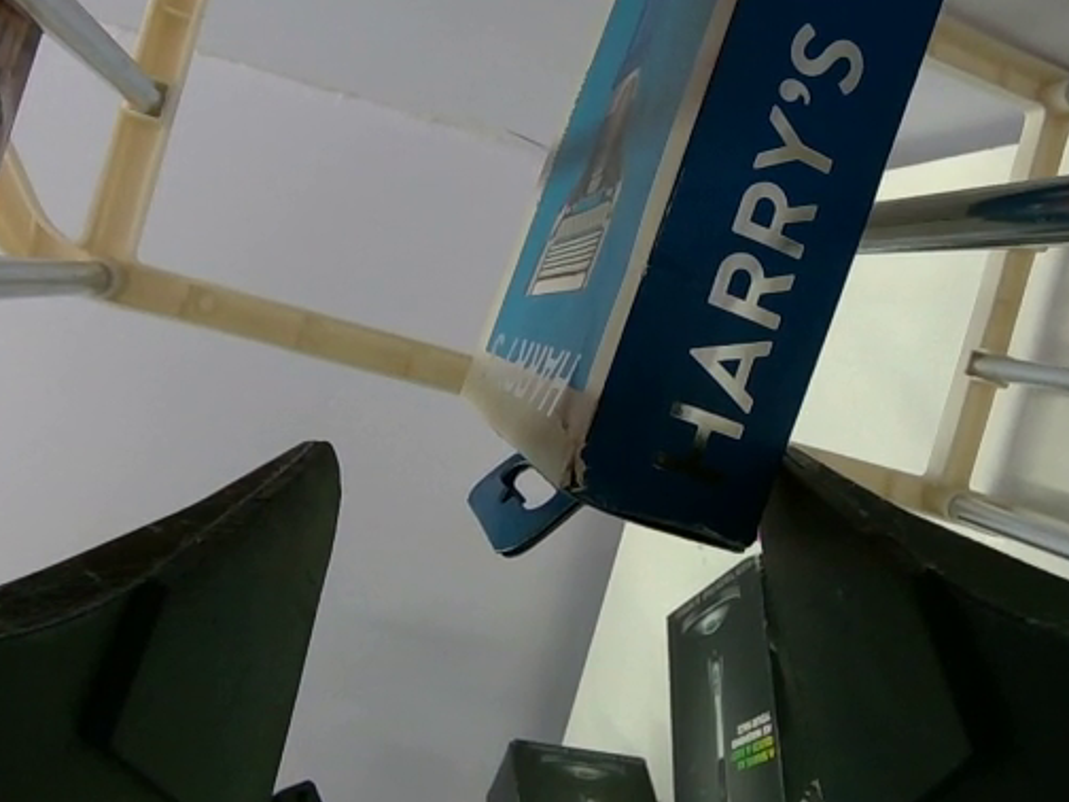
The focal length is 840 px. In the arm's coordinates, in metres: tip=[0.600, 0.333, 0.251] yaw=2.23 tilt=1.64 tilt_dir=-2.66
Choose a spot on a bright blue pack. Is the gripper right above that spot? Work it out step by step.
Bright blue pack: pixel (645, 365)
Going straight down, the gripper lands at: (532, 448)
Error right in the image ≈ 0.038 m
Error up in the image ≈ -0.017 m, ignoring height (the point only appears above the landing spot because of the viewpoint)
Image right, in the arm's axes = (cos(yaw), sin(yaw)) = (cos(2.23), sin(2.23)) = (-0.612, 0.790)
Image up, in the arm's axes = (-sin(yaw), cos(yaw)) = (-0.790, -0.612)
Move = error right × image right + error up × image up = 0.038 × (-0.612, 0.790) + (-0.017) × (-0.790, -0.612) = (-0.010, 0.040) m
New position = tip + move = (0.600, 0.333) + (-0.010, 0.040) = (0.590, 0.373) m
Distance to move = √((-0.010)² + 0.040²) = 0.041 m
Lined up (within 0.02 m)? 0.041 ≥ 0.02, so no
